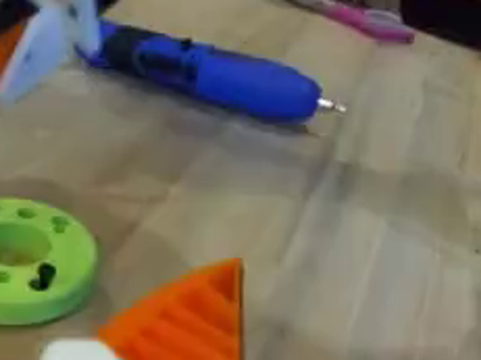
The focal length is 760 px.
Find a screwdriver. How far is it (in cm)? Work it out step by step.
Pixel: (244, 84)
Edges: (208, 100), (223, 50)
Apparent span = sqrt((223 - 208)^2 + (100 - 50)^2) = 52 px
Actual span ≈ 4.1 cm
Distance = focal length * actual span / apparent span = 760 * 4.1 / 52 = 59.9 cm
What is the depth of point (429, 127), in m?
0.71
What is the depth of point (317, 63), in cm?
76.9
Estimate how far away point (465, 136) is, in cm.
71.4
